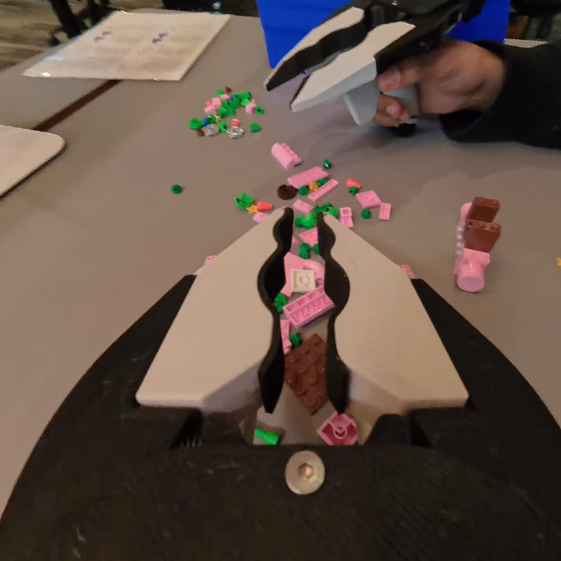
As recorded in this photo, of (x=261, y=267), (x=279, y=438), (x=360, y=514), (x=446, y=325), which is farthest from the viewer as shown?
(x=279, y=438)

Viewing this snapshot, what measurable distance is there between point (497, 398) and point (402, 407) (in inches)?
0.74

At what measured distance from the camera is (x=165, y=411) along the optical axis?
2.66 inches

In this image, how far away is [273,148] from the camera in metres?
0.311

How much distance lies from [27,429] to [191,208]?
17.1cm

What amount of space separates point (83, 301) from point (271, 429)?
0.150 metres

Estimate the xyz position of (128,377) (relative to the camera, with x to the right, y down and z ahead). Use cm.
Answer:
(-3.1, 1.9, 7.4)

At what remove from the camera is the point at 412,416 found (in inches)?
2.50

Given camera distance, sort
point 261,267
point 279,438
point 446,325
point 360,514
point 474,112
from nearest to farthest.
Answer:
point 360,514 < point 446,325 < point 261,267 < point 279,438 < point 474,112

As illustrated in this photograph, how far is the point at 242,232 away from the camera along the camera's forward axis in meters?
0.259

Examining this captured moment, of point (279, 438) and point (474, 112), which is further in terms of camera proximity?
point (474, 112)

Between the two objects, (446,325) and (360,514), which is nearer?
(360,514)

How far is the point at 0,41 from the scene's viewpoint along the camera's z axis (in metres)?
2.560

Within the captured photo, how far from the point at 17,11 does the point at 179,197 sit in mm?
4296

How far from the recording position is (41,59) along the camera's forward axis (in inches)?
19.09

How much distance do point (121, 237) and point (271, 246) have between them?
0.198 m

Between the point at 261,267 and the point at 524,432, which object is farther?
the point at 261,267

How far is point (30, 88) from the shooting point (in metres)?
0.432

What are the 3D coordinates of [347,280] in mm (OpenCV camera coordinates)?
(20, -1, 95)

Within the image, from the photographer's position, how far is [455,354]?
72mm

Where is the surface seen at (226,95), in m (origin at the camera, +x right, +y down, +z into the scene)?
(-0.063, -0.221, 0.378)

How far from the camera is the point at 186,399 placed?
0.069m
